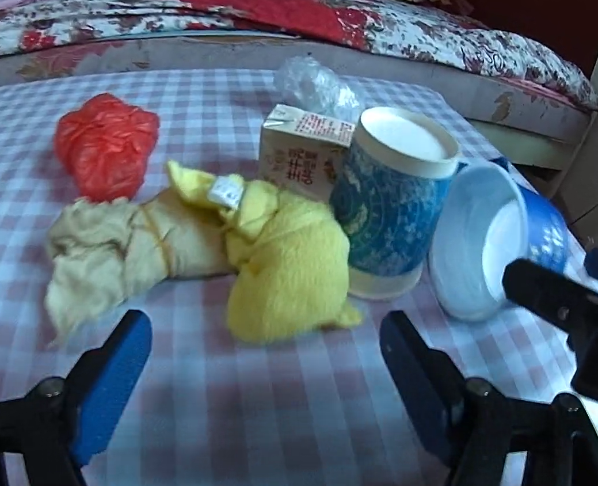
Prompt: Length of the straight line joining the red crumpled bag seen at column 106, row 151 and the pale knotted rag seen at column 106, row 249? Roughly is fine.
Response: 8 cm

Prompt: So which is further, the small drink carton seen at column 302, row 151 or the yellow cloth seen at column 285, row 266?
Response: the small drink carton

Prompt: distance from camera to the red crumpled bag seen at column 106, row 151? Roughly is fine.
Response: 19 cm

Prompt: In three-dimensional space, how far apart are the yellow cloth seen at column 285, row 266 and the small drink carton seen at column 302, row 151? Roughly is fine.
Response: 10 cm

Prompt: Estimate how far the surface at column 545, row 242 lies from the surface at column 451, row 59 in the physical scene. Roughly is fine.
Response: 52 cm

